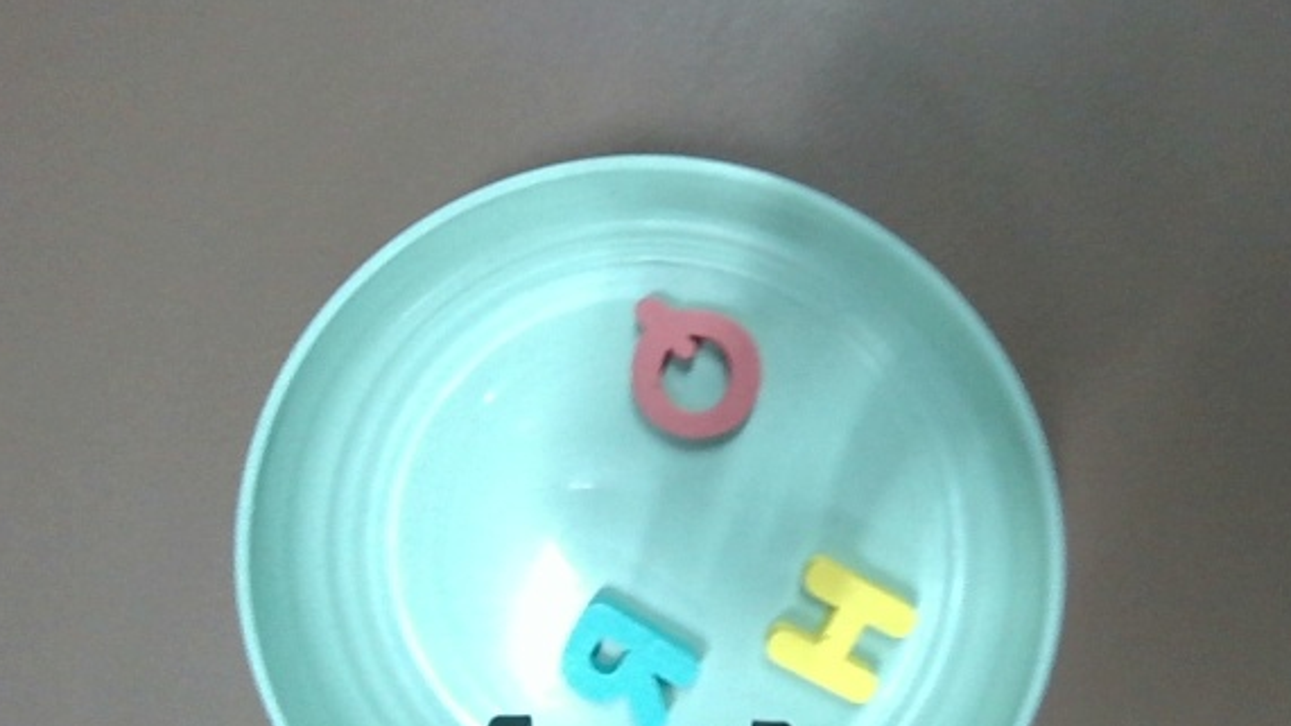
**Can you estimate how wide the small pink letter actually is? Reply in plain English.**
My estimate is 3.2 cm.

